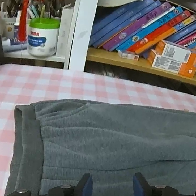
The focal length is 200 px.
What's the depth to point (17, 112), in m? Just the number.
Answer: 0.292
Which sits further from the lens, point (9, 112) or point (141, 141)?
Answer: point (9, 112)
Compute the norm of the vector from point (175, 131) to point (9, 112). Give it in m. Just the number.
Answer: 0.308
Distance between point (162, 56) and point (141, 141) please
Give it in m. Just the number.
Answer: 0.334
